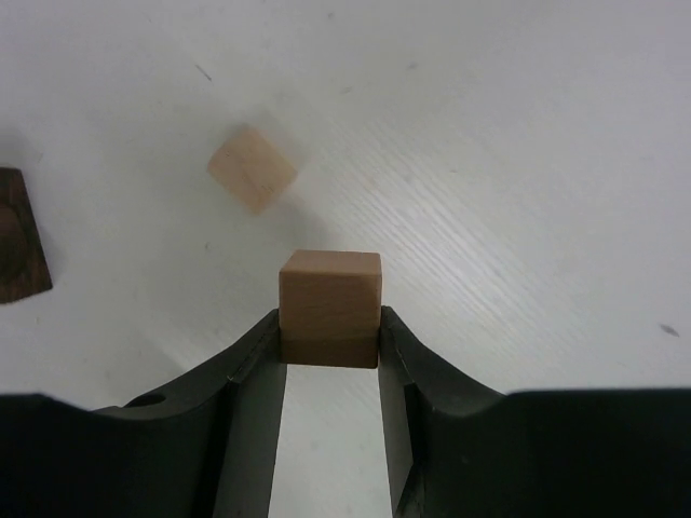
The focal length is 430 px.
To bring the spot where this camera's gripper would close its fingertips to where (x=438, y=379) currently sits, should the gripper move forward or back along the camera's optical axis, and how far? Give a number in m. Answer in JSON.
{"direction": "back", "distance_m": 0.065}

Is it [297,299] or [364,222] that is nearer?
[297,299]

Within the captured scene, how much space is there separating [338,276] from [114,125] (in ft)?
0.47

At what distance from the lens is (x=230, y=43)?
7.55 inches

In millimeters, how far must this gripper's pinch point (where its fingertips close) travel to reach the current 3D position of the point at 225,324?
85

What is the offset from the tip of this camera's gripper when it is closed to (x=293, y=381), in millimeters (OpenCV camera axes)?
(-23, 42, 69)

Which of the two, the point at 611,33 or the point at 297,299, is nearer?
the point at 297,299

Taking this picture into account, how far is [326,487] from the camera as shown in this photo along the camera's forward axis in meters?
0.23

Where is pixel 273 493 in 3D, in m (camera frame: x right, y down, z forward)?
(-0.040, 0.125, 0.228)

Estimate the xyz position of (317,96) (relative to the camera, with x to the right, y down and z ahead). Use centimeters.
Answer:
(-1.4, -7.7, 19.7)

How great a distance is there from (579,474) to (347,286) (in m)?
0.10

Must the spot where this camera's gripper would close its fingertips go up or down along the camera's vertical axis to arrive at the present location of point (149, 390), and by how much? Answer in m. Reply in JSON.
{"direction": "down", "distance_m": 0.046}

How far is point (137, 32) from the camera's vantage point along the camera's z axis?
0.19m

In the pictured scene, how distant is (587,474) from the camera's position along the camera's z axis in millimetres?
30

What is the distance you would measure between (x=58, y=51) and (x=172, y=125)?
5.8cm

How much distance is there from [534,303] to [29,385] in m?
0.26

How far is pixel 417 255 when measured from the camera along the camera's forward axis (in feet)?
0.69

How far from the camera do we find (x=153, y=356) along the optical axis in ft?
0.70

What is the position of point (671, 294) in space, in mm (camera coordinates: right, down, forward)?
(169, 17, 220)

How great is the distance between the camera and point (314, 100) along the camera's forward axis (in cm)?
19.7

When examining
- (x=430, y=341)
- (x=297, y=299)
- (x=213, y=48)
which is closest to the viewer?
(x=297, y=299)

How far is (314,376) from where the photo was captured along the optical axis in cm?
21.9

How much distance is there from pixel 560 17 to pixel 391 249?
5.26 inches

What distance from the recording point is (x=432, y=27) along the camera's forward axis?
7.65 inches

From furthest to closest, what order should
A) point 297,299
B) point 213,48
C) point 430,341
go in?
point 430,341
point 213,48
point 297,299

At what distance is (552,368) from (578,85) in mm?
142

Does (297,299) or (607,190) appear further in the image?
(607,190)
